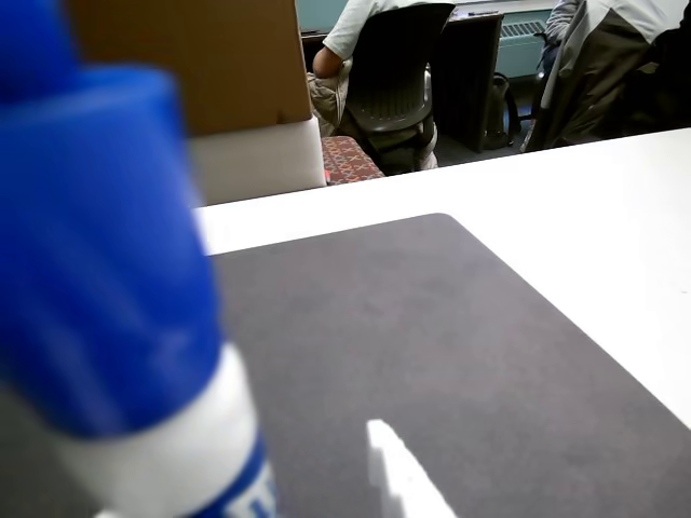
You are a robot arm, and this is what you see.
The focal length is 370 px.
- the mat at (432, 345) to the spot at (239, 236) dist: 14.9cm
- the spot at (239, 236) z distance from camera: 24.6cm
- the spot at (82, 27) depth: 45.6cm
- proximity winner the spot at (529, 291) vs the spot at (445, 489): the spot at (445, 489)
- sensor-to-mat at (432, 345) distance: 15.3cm
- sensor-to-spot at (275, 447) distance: 12.4cm
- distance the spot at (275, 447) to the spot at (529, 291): 12.9cm
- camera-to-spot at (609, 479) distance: 10.6cm
